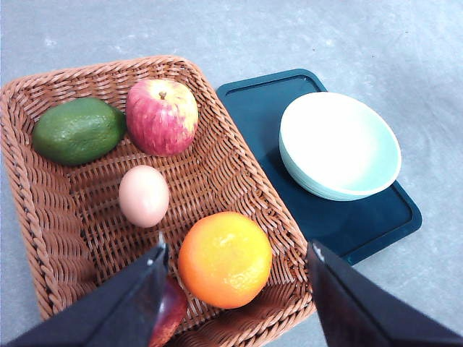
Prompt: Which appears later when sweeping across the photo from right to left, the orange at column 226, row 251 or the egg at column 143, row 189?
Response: the egg

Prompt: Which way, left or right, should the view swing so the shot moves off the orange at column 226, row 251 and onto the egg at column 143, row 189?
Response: left

